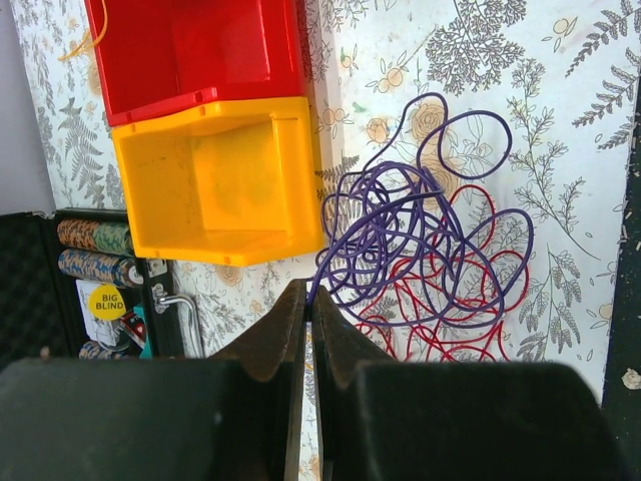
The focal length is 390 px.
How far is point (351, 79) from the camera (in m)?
0.300
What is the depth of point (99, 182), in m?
0.524
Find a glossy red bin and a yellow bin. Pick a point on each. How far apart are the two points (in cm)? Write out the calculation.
Glossy red bin: pixel (170, 55), depth ≈ 38.6 cm
Yellow bin: pixel (218, 172), depth ≈ 39.5 cm
Offset in the image plane ≈ 12.4 cm
Depth offset = 39.5 - 38.6 = 0.9 cm
Straight-line distance = √(offset in the image plane² + depth offset²) = √(12.4² + 0.9²) = 12.4 cm
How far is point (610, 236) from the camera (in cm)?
23.4
